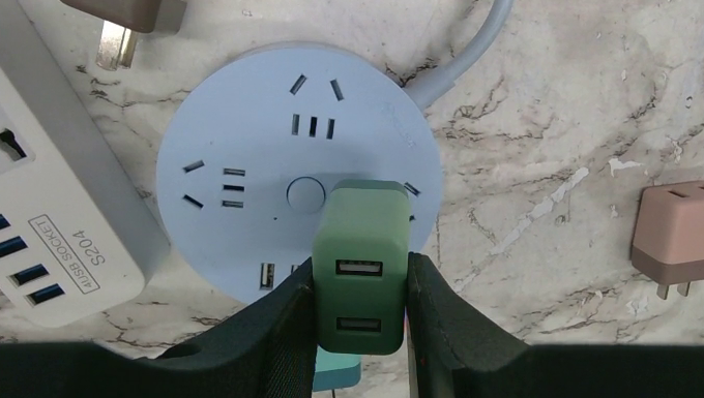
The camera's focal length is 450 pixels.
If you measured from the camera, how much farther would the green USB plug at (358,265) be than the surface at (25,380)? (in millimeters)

91 mm

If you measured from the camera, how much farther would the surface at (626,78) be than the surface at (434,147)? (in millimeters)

27 mm

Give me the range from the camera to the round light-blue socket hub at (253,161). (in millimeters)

170 mm

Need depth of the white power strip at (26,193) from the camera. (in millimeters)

162 mm

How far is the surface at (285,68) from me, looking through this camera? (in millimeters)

158 mm

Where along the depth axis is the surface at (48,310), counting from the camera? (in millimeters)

180 mm

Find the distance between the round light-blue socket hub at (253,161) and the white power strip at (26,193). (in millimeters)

77 mm

